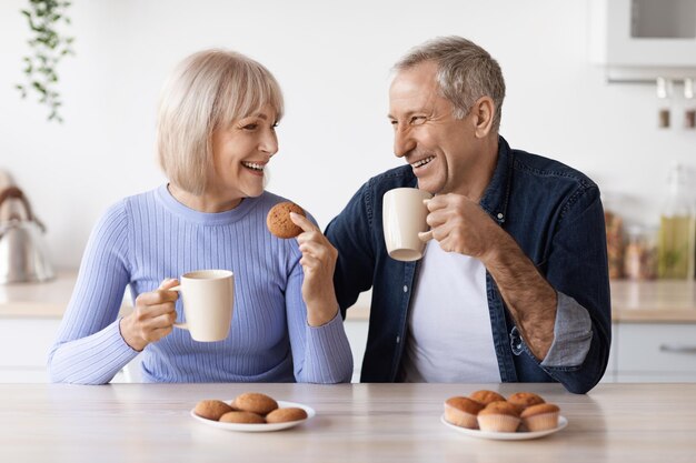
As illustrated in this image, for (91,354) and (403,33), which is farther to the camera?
(403,33)

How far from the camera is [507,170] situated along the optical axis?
6.73ft

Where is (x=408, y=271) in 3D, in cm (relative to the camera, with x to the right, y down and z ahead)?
(13, 9, 205)

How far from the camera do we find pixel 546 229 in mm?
1946

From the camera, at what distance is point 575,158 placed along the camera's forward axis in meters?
3.37

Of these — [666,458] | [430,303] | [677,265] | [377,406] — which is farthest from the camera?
[677,265]

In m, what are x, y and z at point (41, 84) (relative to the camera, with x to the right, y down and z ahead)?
(-1.07, -0.51, 3.30)

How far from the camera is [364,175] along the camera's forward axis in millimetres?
3393

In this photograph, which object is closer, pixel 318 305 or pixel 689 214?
pixel 318 305

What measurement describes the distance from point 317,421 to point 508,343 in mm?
585

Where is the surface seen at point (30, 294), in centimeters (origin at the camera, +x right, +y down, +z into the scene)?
(-99, 20, 295)

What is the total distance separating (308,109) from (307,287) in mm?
1704

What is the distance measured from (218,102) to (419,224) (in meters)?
0.52

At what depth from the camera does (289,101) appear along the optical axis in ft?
11.0

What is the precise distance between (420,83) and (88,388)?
0.90 metres

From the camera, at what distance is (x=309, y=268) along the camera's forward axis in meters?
1.73

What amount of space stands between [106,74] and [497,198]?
186 cm

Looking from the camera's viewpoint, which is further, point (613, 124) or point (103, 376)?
point (613, 124)

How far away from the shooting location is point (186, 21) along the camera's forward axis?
3.33 meters

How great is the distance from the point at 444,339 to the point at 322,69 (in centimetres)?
159

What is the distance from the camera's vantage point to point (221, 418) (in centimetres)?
143

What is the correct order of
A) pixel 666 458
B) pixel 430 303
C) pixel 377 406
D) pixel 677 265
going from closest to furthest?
pixel 666 458 < pixel 377 406 < pixel 430 303 < pixel 677 265

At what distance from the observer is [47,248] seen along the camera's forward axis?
129 inches
